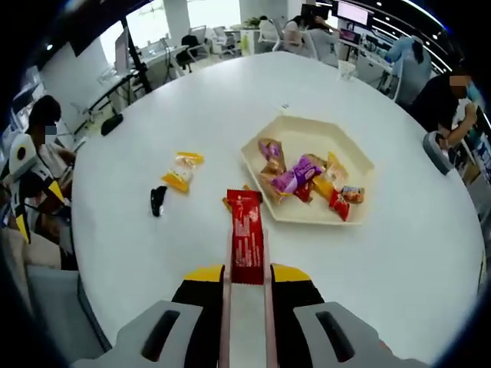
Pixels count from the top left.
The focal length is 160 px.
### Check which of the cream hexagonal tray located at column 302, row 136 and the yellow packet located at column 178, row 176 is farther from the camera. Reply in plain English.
It would be the cream hexagonal tray.

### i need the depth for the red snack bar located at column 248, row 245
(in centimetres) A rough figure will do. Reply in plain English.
12 centimeters from the camera.

